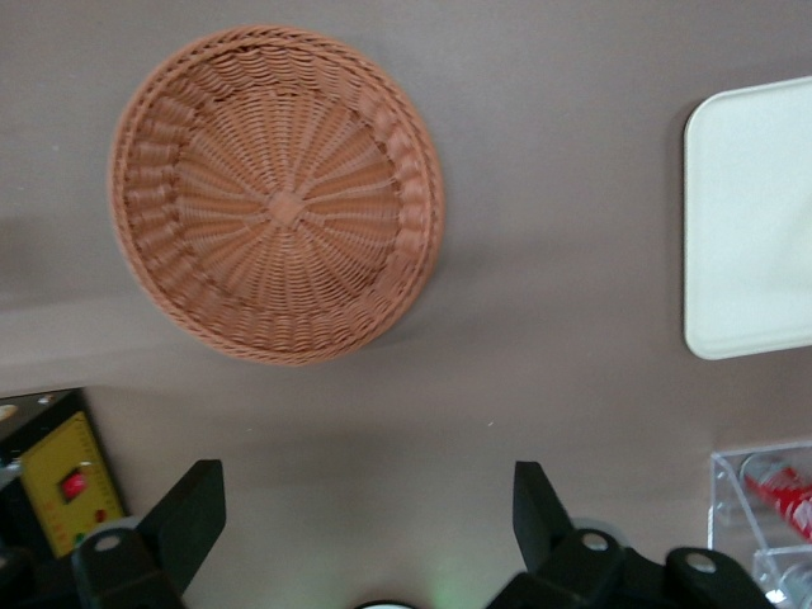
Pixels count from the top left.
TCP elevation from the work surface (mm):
355
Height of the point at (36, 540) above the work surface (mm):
122
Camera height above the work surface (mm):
495
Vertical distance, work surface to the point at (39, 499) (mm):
105
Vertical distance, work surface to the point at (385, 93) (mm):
49
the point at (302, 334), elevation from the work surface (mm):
34
